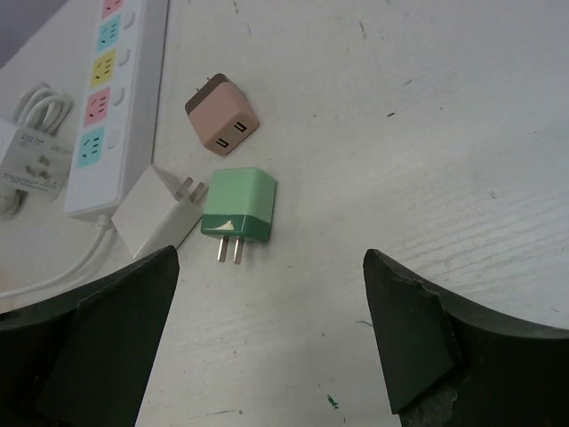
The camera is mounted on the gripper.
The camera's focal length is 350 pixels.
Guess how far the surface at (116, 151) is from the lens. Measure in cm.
28.9 cm.
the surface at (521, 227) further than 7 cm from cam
Yes.
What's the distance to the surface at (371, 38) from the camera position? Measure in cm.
22.7 cm.
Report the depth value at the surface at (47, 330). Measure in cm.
7.0 cm.
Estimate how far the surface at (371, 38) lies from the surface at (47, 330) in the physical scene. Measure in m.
0.236 m.
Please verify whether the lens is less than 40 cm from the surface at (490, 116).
Yes.
